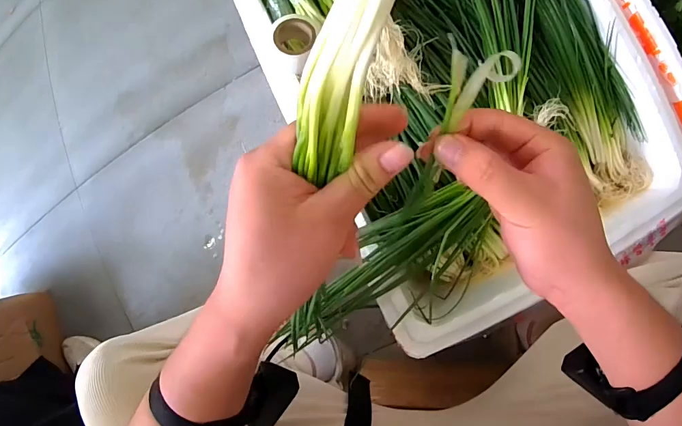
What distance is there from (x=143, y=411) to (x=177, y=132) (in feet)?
2.190

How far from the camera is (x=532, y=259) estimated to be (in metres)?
0.214

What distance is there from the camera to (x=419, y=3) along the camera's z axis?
50.5 cm

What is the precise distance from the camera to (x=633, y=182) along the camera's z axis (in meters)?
0.485

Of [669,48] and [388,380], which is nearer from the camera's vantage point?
[669,48]

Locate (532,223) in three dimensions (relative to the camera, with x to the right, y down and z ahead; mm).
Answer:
(101, 6, 206)

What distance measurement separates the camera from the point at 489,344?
74.1cm

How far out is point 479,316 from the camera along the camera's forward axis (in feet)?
1.477

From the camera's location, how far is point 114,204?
2.719ft

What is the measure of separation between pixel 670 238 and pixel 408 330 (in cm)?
67.1

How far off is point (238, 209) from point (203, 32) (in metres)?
0.735

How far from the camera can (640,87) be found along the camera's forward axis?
41.6 centimetres

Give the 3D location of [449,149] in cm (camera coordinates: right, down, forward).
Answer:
(5.8, -3.4, 21.9)

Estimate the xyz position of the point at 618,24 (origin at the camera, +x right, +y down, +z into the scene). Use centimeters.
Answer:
(34.1, -23.9, 40.2)

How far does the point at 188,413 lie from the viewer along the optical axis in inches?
9.47

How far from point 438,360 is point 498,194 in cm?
61.0

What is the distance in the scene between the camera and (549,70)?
1.570 feet

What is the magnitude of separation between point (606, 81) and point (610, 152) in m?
0.102

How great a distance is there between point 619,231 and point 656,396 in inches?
10.51
